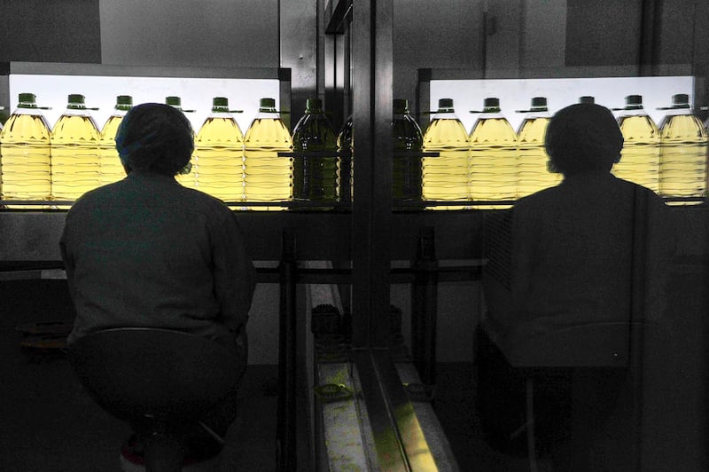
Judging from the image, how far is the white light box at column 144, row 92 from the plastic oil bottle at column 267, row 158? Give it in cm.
about 74.0 centimeters
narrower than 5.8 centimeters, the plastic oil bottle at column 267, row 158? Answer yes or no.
no
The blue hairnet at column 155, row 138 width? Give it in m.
about 0.220 meters
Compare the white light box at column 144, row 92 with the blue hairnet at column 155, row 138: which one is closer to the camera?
the blue hairnet
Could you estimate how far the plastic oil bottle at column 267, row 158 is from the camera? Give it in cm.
about 304.1 centimeters
